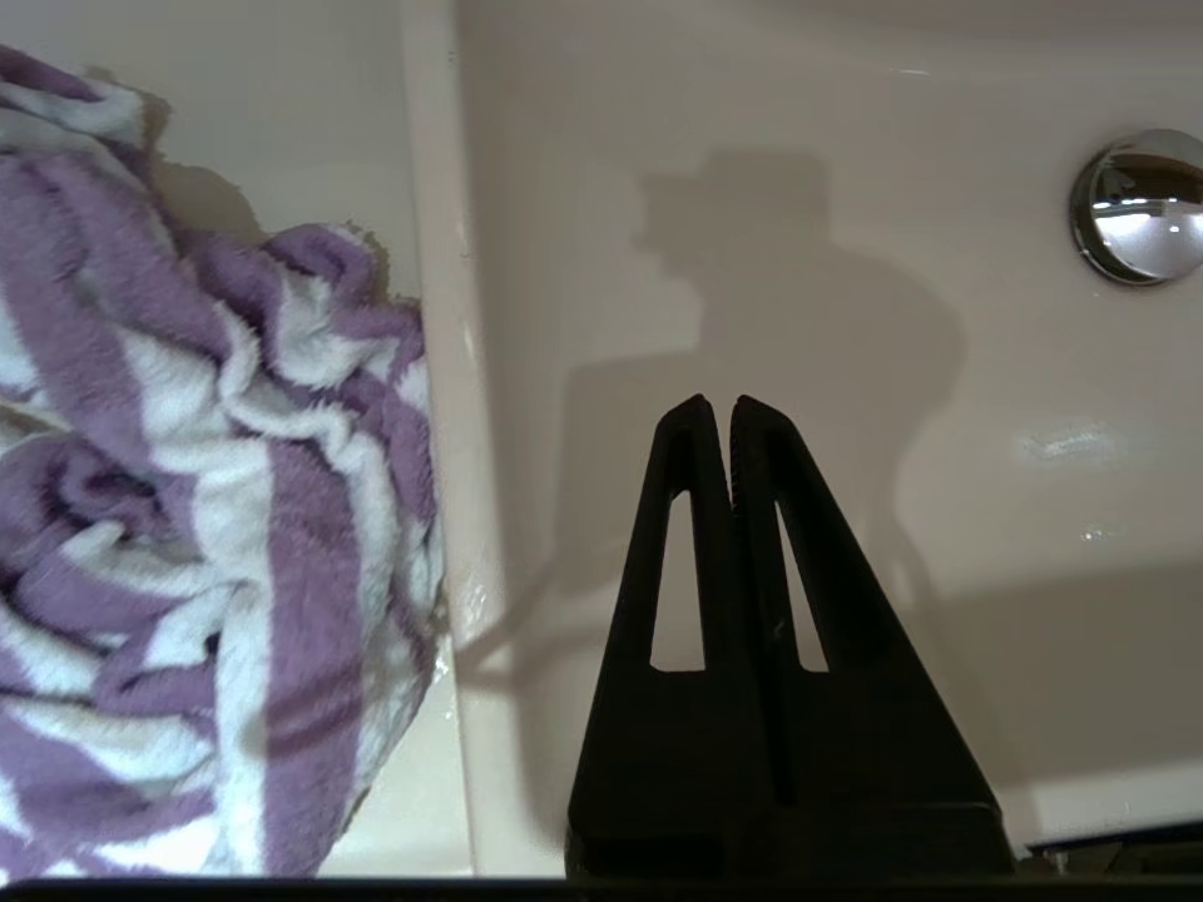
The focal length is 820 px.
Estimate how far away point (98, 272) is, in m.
0.20
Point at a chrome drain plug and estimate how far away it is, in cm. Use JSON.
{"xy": [1149, 207], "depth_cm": 33.3}
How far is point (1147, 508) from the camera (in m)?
0.33
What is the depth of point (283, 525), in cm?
22.6
